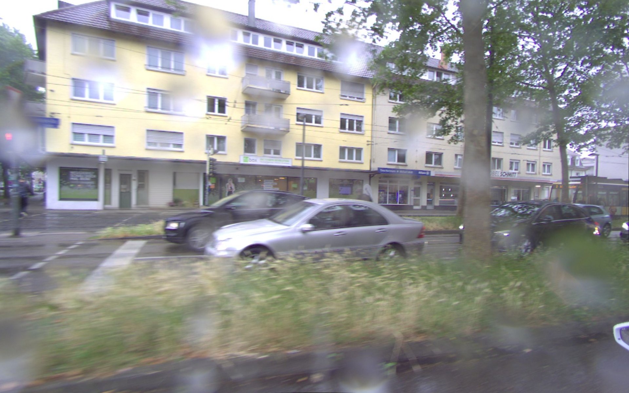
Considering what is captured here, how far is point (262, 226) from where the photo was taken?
226 inches

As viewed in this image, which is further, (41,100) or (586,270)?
(41,100)

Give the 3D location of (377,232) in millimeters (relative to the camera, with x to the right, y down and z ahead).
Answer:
(1187, 626, 6267)

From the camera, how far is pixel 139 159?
2220 cm

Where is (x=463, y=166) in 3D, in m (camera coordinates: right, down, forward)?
(2.30, -0.49, 5.07)

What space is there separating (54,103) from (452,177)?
33.3 m

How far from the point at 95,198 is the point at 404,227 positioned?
2209 cm

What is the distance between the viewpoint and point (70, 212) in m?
18.2

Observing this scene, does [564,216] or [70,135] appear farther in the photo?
[70,135]

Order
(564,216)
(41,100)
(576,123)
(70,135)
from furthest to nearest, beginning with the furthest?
(576,123), (41,100), (70,135), (564,216)

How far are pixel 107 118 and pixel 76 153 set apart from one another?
115 inches

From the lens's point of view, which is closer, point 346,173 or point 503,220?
point 503,220

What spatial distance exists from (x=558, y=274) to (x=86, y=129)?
83.3 ft

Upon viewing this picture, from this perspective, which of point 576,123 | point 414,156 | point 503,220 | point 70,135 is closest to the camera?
point 503,220

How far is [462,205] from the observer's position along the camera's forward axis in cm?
508

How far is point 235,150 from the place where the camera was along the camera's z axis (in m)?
24.7

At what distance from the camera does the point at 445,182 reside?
36.0 metres

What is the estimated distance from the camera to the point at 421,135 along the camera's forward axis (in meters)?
31.6

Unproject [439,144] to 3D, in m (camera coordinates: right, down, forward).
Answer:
(12.27, -5.20, 32.39)

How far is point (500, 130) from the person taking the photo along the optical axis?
35.9m

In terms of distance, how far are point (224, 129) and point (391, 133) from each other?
15108 mm

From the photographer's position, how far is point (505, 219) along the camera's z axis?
486 centimetres

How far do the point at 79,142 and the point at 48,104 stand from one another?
2.69m
